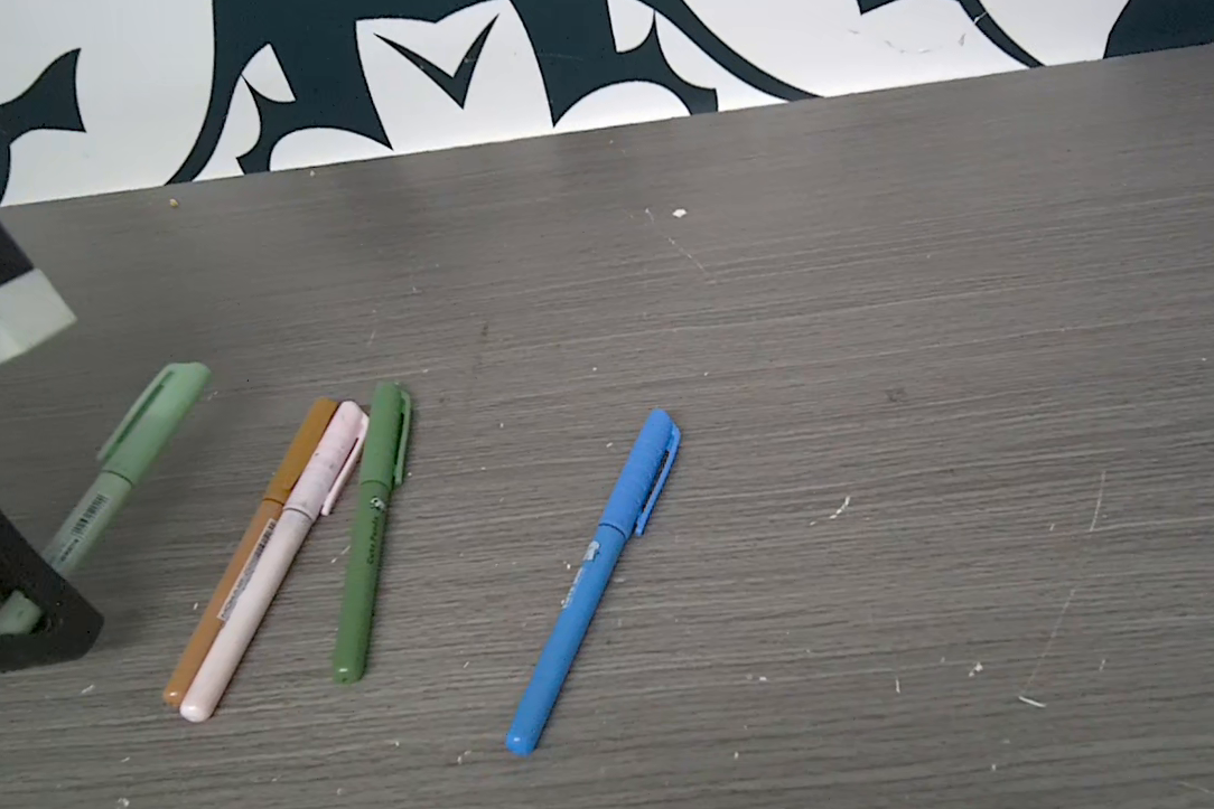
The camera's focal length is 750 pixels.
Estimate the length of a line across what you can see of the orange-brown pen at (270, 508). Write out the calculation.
Physical size ≈ 13.5 cm
Edge pixels: (167, 704), (328, 399)
Size in pixels = √((328 - 167)² + (704 - 399)²) = 345 px
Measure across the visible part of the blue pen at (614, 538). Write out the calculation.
Physical size ≈ 13.4 cm
Edge pixels: (516, 752), (670, 419)
Size in pixels = √((670 - 516)² + (752 - 419)²) = 367 px
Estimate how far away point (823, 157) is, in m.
0.453
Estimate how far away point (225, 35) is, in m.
0.513
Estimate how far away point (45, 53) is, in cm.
52.1
